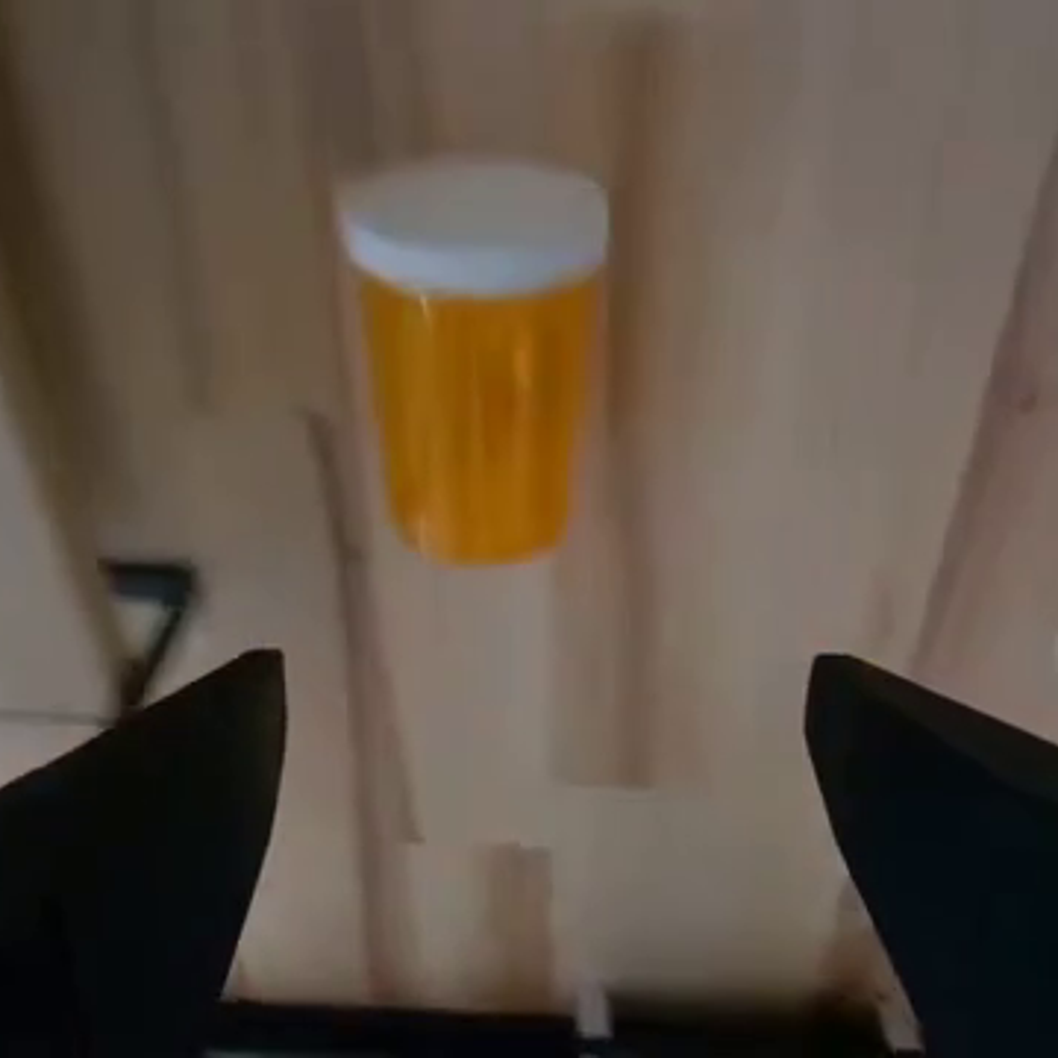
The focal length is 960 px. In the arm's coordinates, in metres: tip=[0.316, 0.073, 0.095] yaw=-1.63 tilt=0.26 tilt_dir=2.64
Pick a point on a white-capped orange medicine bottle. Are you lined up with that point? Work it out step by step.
White-capped orange medicine bottle: pixel (477, 233)
Where the gripper would land: (582, 413)
Gap right in the picture ≈ -0.019 m
Gap up in the picture ≈ 0.032 m
Picture right, in the arm's axes = (cos(yaw), sin(yaw)) = (cos(-1.63), sin(-1.63)) = (-0.059, -0.998)
Picture up, in the arm's axes = (-sin(yaw), cos(yaw)) = (0.998, -0.059)
Move = gap right × picture right + gap up × picture up = -0.019 × (-0.059, -0.998) + 0.032 × (0.998, -0.059) = (0.033, 0.017) m
Goal = tip + move = (0.316, 0.073) + (0.033, 0.017) = (0.349, 0.090) m
Distance to move = √(0.033² + 0.017²) = 0.037 m
Lined up (within 0.02 m)? 0.037 ≥ 0.02, so no
